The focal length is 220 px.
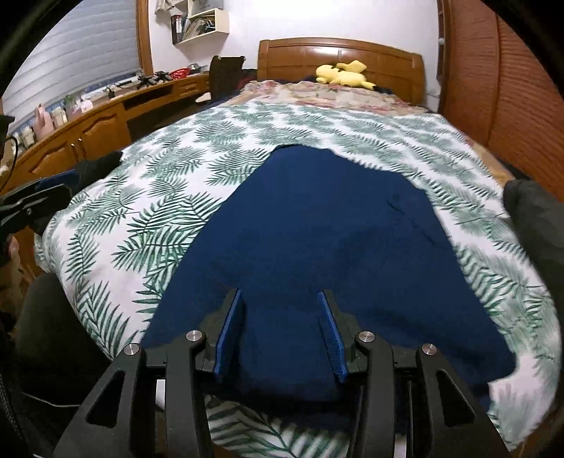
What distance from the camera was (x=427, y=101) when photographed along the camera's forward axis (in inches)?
47.47

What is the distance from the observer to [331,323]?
3.39 inches

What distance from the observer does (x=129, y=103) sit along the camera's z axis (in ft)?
3.12

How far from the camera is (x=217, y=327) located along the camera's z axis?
0.08 m

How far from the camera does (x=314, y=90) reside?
1165mm

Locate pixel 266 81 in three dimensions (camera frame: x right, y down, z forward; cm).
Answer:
(-11.2, -122.6, 135.2)

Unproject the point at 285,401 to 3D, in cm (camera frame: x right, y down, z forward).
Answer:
(0.2, 7.5, 8.1)

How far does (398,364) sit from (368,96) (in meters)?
1.49

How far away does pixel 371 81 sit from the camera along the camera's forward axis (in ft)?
4.02

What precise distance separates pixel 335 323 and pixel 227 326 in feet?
0.15

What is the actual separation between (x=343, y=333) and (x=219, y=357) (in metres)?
0.05

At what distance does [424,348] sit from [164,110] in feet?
6.18

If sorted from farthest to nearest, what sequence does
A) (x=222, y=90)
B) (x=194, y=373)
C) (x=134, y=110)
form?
(x=222, y=90) → (x=134, y=110) → (x=194, y=373)

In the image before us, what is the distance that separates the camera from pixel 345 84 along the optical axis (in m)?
1.22

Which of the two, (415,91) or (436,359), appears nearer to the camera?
(436,359)

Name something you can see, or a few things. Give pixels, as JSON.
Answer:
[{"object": "wooden desk", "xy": [88, 123]}, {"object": "black cloth", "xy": [102, 165]}, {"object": "dark blue garment", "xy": [317, 239]}, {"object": "leaf-print bedcover", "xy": [169, 211]}]

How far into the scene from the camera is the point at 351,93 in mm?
1097

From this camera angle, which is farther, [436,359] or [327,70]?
[327,70]
